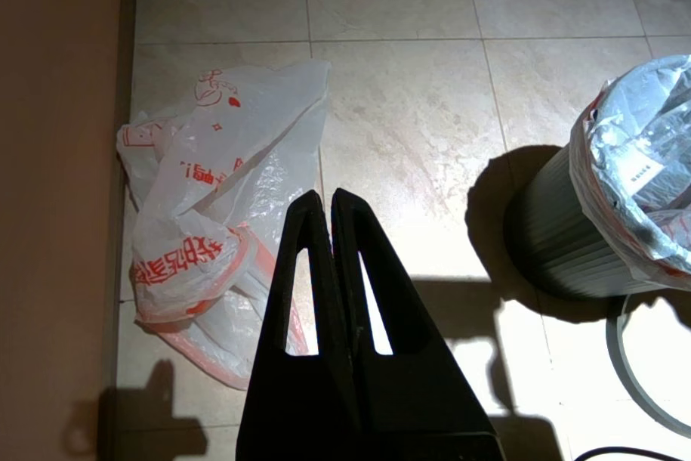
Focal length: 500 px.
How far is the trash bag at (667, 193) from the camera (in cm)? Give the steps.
Physical size ≈ 25.8 cm
Edge pixels: (667, 57), (667, 286)
Size in the image = 286 − 57 = 229 px
Distance from the camera = focal length × physical size ÷ size in the image = 500 × 25.8 ÷ 229 = 56.3 cm
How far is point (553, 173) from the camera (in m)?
0.652
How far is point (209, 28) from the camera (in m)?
0.947
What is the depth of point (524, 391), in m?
0.725
